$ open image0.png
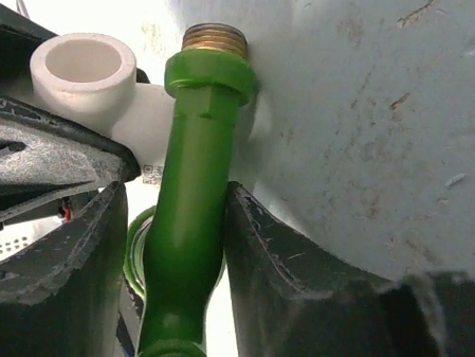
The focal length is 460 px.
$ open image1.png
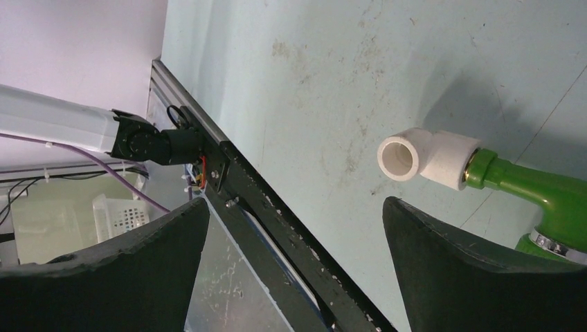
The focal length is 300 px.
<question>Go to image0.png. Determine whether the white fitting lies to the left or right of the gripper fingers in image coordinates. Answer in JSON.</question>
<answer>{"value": "left"}</answer>
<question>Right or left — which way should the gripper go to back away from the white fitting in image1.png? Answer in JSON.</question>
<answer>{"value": "left"}</answer>
